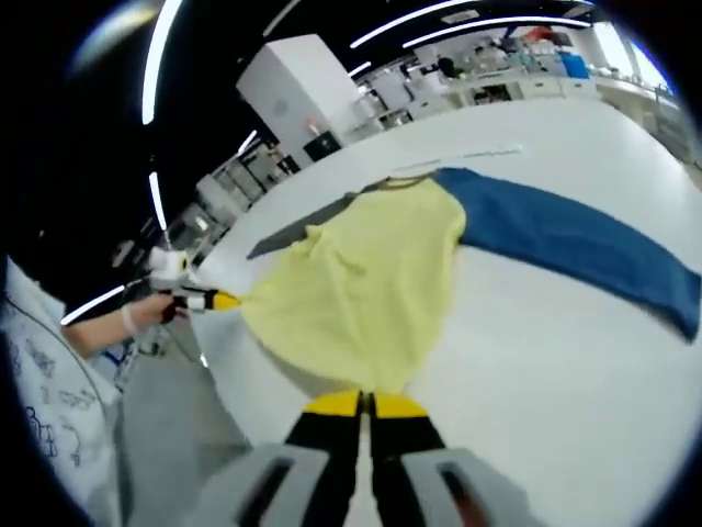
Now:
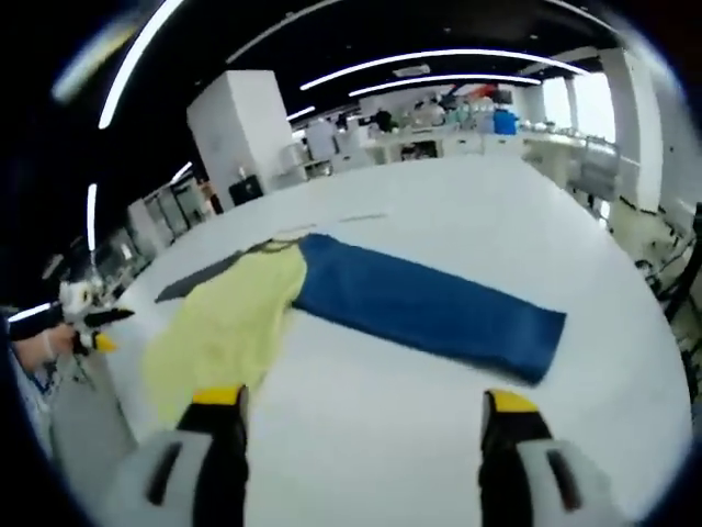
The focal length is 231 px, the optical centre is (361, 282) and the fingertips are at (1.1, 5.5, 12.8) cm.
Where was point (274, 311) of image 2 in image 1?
[441, 246]
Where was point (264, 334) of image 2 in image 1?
[430, 272]
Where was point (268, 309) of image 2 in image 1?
[426, 244]
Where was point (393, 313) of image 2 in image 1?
[580, 253]
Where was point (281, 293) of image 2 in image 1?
[444, 227]
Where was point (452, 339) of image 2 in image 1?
[634, 284]
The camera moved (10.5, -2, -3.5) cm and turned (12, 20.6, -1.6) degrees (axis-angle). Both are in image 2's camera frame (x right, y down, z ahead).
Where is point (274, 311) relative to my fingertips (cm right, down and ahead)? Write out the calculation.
Same point in image 1: (441, 246)
Lens distortion: too large to triangulate
Depth ~ 27.5 cm
Right of the camera ~ -11.0 cm
Down from the camera ~ 3.7 cm
From the fingertips = (right, down, depth) - fingertips = (-11.0, 3.7, 27.5) - (1.1, 5.5, 12.8) = (-12.1, -1.8, 14.7) cm
If I closed now, would that point be between the fingertips? no
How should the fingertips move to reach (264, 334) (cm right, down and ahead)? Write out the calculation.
Same point in image 1: (430, 272)
Lens distortion: too large to triangulate
Depth ~ 25.2 cm
Right of the camera ~ -11.5 cm
Down from the camera ~ 6.2 cm
From the fingertips = (right, down, depth) - fingertips = (-11.5, 6.2, 25.2) - (1.1, 5.5, 12.8) = (-12.6, 0.7, 12.4) cm
If I closed now, would that point be between the fingertips? no
